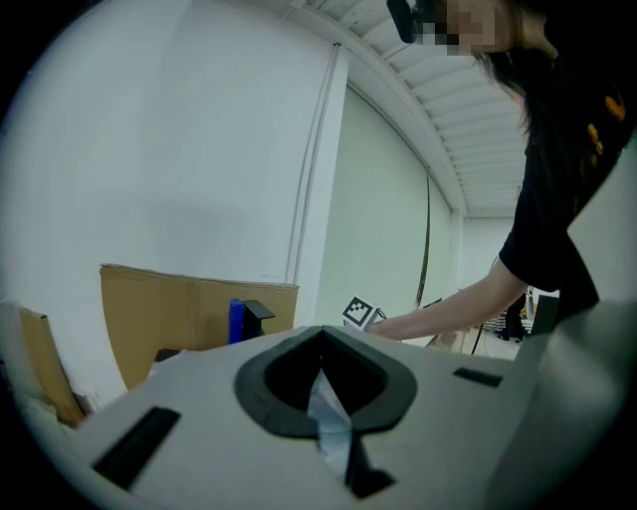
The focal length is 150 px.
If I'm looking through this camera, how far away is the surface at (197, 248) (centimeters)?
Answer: 34.7 centimeters
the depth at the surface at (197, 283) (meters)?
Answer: 0.331 meters
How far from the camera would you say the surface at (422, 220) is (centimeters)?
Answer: 157.8 centimeters
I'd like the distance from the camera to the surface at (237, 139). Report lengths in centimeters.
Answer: 37.5 centimeters
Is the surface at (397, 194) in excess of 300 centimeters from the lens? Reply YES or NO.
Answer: NO
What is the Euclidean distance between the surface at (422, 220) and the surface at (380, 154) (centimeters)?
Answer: 100.0 centimeters
